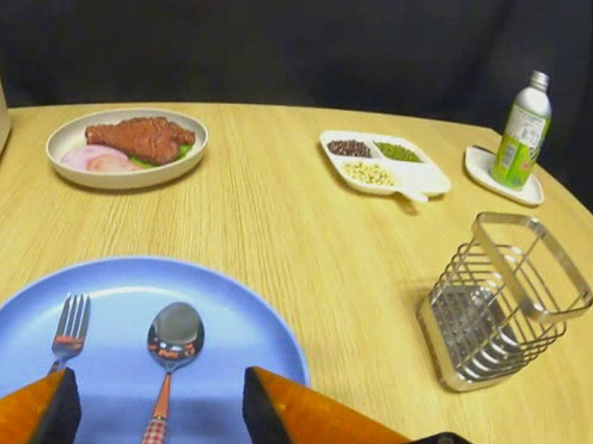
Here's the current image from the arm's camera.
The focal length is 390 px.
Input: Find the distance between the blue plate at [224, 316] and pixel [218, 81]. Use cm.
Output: approximately 57.2 cm
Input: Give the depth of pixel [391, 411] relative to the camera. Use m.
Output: approximately 0.217 m
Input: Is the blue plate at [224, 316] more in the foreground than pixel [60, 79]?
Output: yes
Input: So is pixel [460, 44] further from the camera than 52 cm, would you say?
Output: yes
